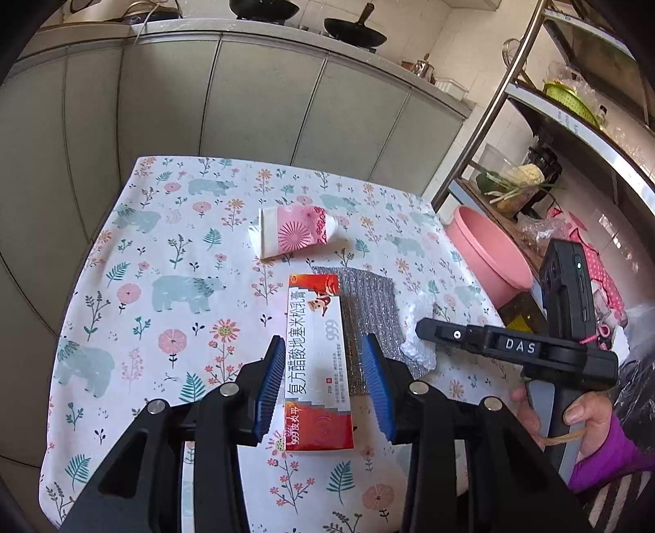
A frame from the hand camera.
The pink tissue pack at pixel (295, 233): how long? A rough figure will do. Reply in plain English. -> Looks like 9 cm.
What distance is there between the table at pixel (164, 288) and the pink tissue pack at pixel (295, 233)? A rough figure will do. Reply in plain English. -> Straight line: 13 cm.
